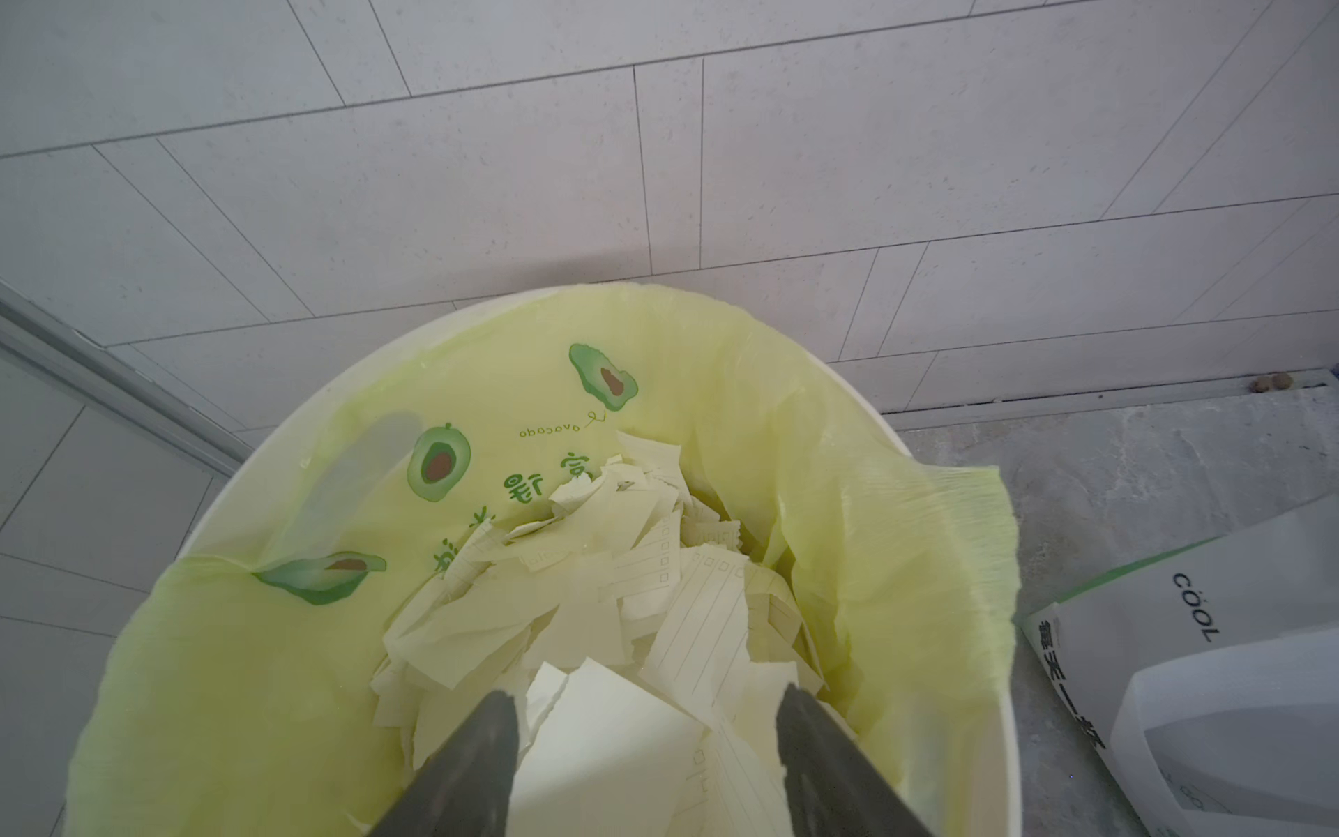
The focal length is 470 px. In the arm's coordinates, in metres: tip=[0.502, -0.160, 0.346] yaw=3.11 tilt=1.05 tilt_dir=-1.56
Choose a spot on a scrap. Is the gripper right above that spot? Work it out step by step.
Scrap: at (615, 732)
Where the gripper would land: (668, 732)
Offset right in the picture: about -0.021 m
Offset up in the picture: about 0.000 m
Picture right, in the arm's axes = (cos(yaw), sin(yaw)) = (cos(3.11), sin(3.11)) = (-1.000, 0.032)
Picture up, in the arm's axes = (-sin(yaw), cos(yaw)) = (-0.032, -1.000)
Move = offset right * picture right + offset up * picture up = -0.021 * (-1.000, 0.032) + 0.000 * (-0.032, -1.000) = (0.021, -0.001) m
Goal = tip + move = (0.502, -0.160) + (0.021, -0.001) = (0.523, -0.161) m
Distance to move = sqrt(0.021^2 + (-0.001)^2) = 0.021 m
Lined up (within 0.02 m)? 0.021 >= 0.02, so no
